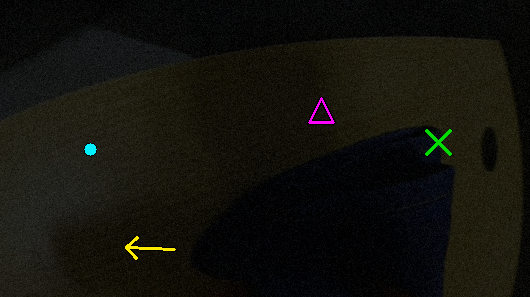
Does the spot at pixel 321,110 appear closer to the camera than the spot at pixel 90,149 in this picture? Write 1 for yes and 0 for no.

0

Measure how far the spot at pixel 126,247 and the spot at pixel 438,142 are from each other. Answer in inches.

8.7 inches

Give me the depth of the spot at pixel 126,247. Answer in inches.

4.8 inches

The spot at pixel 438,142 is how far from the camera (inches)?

7.6 inches

